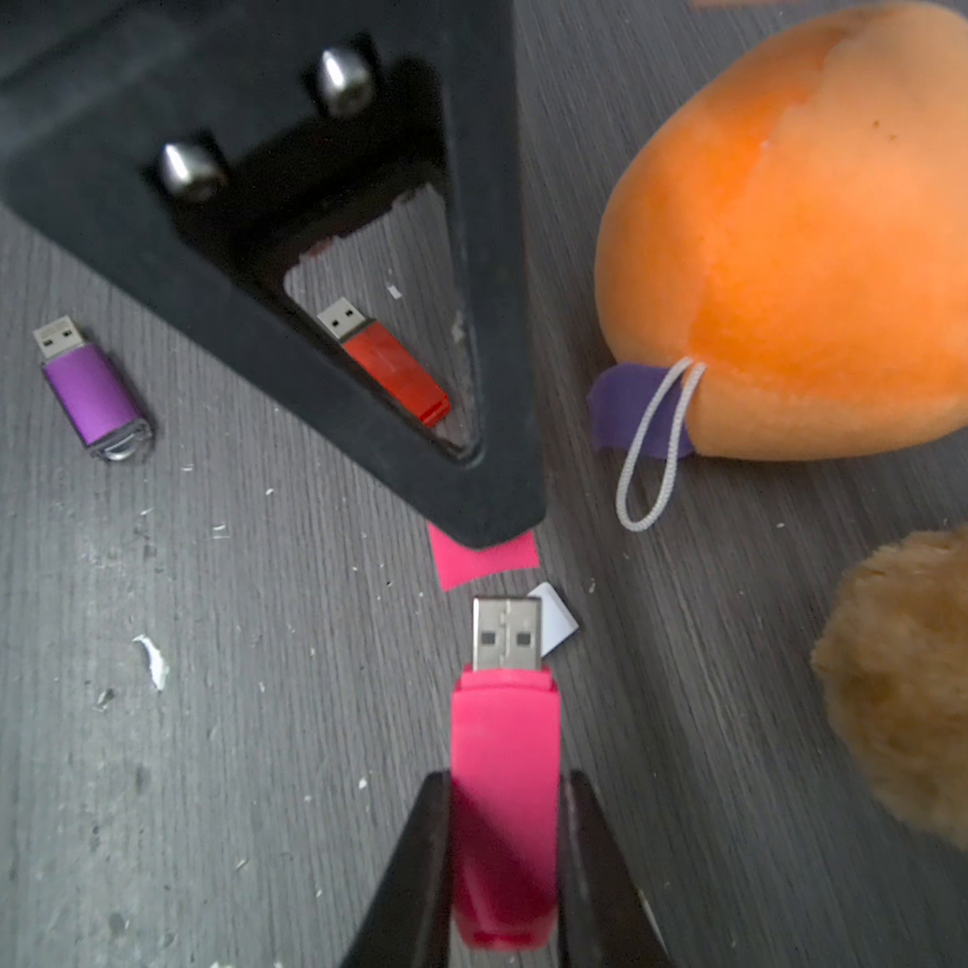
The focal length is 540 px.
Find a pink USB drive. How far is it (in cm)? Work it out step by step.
Location: (509, 697)
Edge pixels: (452, 774), (560, 774)
Size in pixels = 560 - 452 = 108 px
True size ~ 1.7 cm
Distance from the camera = focal length * true size / size in pixels = 540 * 1.7 / 108 = 8.5 cm
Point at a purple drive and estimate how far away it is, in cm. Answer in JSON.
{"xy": [111, 425], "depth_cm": 16.4}
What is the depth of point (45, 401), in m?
0.172
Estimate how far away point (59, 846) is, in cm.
13.4
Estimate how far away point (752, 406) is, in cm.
13.2
